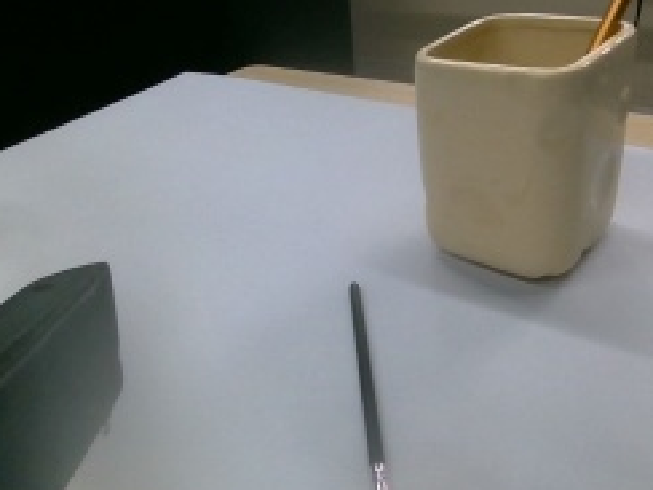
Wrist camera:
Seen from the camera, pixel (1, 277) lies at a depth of 15 in.
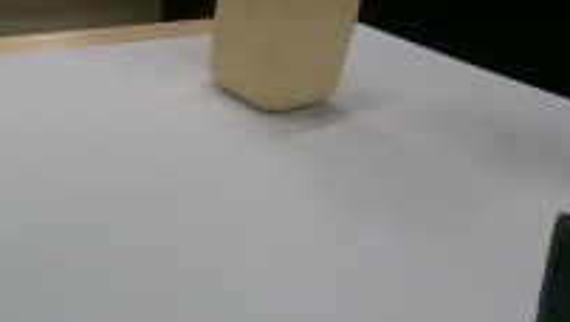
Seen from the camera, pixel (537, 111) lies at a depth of 23 in.
